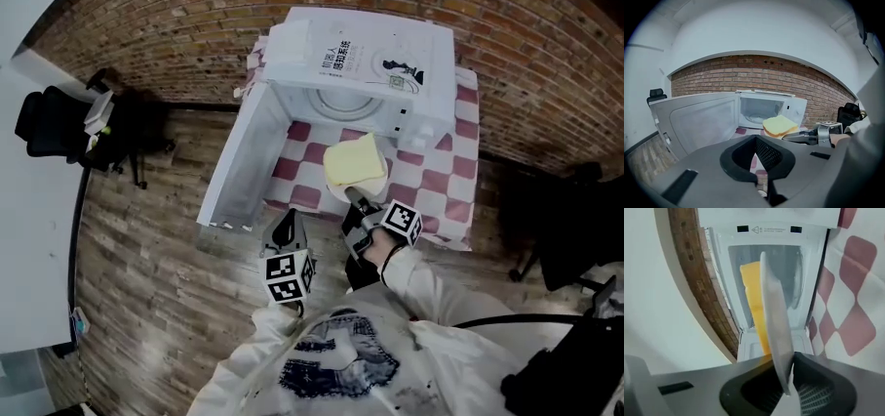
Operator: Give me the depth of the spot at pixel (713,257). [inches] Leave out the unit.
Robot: 9.6
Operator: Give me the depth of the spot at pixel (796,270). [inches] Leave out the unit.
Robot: 13.0
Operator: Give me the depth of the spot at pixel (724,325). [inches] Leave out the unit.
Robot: 41.5
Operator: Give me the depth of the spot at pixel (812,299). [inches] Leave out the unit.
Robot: 12.1
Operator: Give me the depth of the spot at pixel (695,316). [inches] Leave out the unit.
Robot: 31.5
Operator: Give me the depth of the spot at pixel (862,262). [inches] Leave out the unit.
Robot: 3.6
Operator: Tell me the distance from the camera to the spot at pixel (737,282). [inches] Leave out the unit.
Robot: 11.5
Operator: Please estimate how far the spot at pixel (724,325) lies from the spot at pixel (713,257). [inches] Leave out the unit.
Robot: 34.1
